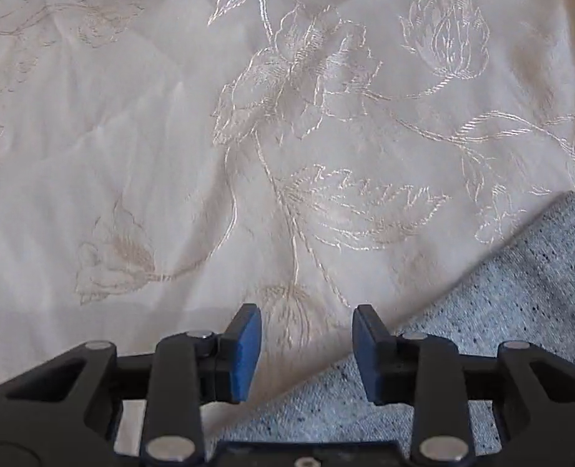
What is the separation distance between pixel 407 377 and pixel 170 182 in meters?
0.143

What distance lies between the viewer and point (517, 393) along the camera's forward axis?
0.232 ft

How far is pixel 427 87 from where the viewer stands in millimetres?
204

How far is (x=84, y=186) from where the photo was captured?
204 mm

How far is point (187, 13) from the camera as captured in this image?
0.748 ft

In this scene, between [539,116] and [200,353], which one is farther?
[539,116]

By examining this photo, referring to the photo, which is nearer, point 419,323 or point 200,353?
point 200,353

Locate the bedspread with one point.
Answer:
(110,73)

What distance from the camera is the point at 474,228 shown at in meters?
0.187

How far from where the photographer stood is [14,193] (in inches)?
8.17

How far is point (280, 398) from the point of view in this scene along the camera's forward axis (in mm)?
175

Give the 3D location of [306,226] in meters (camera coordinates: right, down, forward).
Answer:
(0.008, -0.003, 0.192)

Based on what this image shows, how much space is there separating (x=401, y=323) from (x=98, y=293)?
128 millimetres

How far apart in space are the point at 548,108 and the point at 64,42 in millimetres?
268

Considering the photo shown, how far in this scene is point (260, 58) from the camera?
0.706ft

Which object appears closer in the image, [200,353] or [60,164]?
[200,353]

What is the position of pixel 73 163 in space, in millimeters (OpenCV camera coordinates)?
(-105, -33, 209)

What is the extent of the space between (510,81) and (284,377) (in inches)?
6.85
